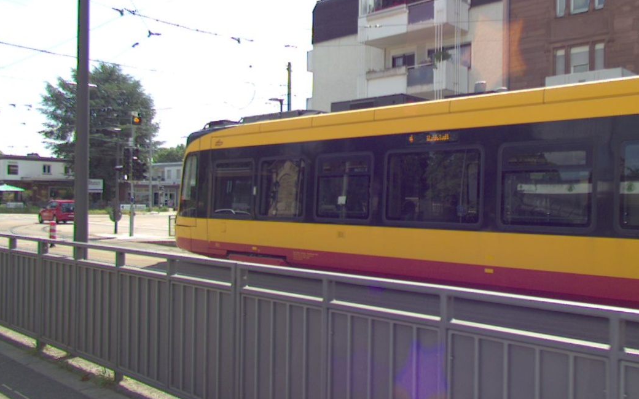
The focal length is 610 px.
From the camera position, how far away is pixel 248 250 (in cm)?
1352

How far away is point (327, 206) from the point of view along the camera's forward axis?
38.6 ft

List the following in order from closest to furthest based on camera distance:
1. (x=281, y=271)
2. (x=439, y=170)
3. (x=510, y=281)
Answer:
(x=510, y=281)
(x=439, y=170)
(x=281, y=271)

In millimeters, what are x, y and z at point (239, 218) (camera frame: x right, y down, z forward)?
(-1725, 400, 13777)

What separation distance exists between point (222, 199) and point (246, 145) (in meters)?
1.86

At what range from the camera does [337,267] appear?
11577 mm

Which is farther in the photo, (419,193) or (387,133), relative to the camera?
(419,193)

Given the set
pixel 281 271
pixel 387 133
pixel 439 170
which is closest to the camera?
pixel 387 133

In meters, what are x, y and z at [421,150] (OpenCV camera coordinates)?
(1.72, -0.80, 10.10)

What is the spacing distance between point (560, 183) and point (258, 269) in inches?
257

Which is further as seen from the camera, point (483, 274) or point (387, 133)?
point (387, 133)

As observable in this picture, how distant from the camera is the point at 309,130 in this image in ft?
40.1

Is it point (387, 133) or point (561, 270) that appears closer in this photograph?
point (561, 270)

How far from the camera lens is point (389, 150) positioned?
1051 cm

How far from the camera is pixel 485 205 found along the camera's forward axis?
9.32 m

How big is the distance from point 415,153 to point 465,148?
0.97 metres

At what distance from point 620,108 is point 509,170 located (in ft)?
6.18

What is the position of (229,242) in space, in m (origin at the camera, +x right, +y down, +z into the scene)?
(-1.98, 0.92, 14.03)

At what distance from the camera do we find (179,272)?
13.6 metres

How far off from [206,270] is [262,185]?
2.52m

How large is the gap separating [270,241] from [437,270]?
4264 mm

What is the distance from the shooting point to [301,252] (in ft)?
40.2

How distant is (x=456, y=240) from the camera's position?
9.53 metres
